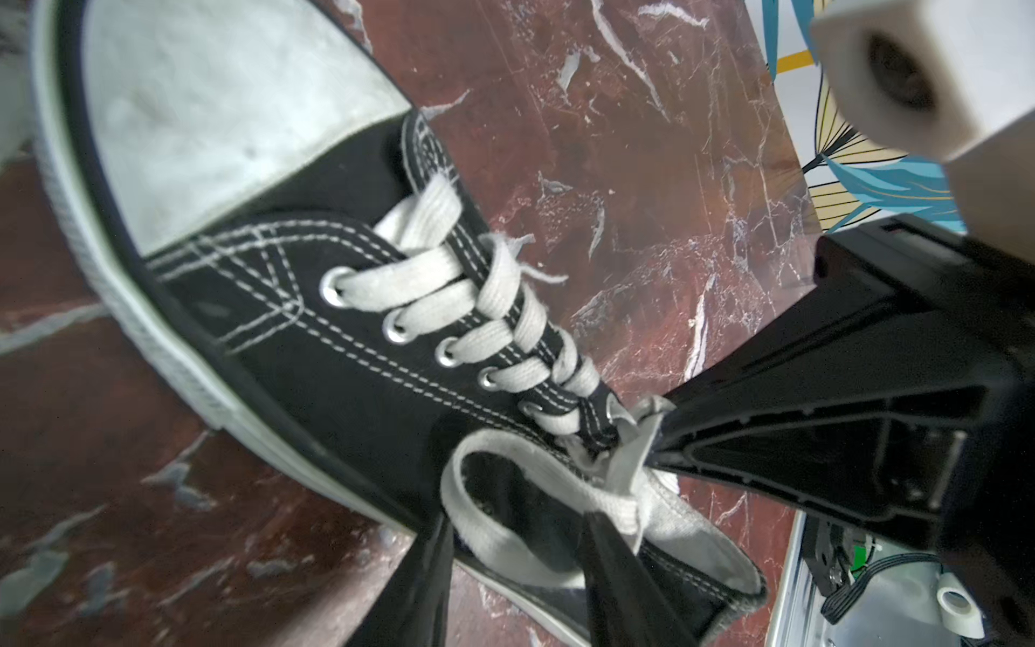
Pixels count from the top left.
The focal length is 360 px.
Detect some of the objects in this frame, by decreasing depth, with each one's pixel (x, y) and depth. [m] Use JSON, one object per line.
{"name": "leaf patterned fabric", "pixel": [851, 178], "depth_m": 0.474}
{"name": "black canvas sneaker", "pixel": [270, 221], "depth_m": 0.075}

